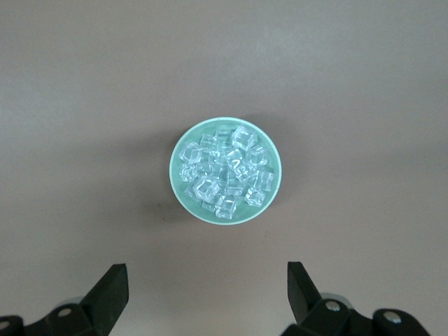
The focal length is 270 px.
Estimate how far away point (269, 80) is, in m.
0.346
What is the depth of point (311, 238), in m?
0.402
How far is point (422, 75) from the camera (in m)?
0.339
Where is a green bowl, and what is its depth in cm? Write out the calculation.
Pixel: (246, 213)
Edge pixels: (169, 171), (281, 171)
Size in pixels = 281 − 169 = 112 px
Real size ≈ 13.2 cm
Depth = focal length × real size ÷ size in pixels = 270 × 13.2 ÷ 112 = 31.8 cm
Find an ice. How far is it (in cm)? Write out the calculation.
Pixel: (243, 136)
Edge pixels: (232, 133), (253, 144)
Size in pixels = √((253 − 232)² + (144 − 133)²) = 24 px
Real size ≈ 2.7 cm
Depth = focal length × real size ÷ size in pixels = 270 × 2.7 ÷ 24 = 30.4 cm
